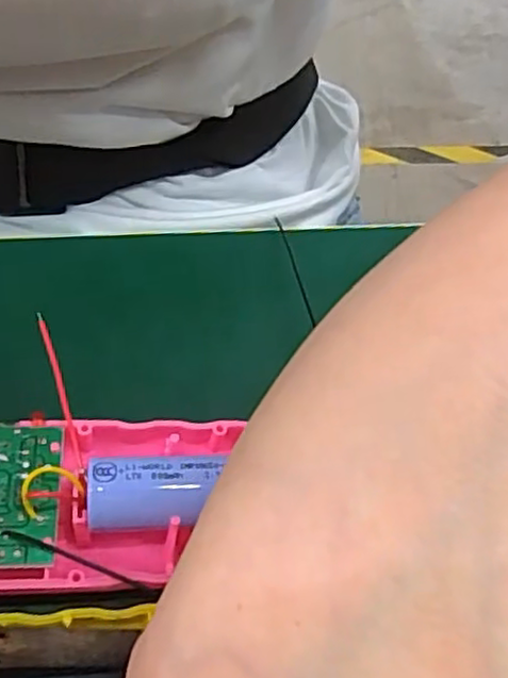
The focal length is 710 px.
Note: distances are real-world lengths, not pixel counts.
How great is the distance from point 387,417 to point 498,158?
1.416 metres

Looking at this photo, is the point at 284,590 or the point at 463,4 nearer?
the point at 284,590

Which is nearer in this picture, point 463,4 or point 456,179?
point 456,179

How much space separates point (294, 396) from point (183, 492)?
0.080m

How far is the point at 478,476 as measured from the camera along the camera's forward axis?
0.268ft

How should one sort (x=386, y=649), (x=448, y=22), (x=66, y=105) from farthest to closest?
1. (x=448, y=22)
2. (x=66, y=105)
3. (x=386, y=649)

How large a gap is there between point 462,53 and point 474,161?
0.314 metres

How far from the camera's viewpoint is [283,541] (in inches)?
3.44

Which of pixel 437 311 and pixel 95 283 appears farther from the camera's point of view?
pixel 95 283

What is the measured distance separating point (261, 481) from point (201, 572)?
0.047ft

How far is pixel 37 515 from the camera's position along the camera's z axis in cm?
16.8

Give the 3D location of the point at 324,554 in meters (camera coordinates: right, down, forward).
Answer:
(0.008, 0.026, 0.085)

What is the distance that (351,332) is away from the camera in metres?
0.098

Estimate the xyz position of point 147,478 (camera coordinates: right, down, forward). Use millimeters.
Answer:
(-25, 33, 168)

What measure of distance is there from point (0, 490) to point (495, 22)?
5.594 feet

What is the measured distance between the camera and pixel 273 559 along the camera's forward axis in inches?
3.43

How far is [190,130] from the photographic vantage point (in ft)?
0.912

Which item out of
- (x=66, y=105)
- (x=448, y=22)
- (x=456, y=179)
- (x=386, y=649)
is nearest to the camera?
(x=386, y=649)

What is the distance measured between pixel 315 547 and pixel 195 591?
1.9 cm

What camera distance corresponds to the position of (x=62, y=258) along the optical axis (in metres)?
0.251

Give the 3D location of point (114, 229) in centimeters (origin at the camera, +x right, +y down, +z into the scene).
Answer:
(-5.3, -4.1, 26.7)

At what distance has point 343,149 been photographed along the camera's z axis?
0.349 metres

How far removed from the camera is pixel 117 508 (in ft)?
0.551
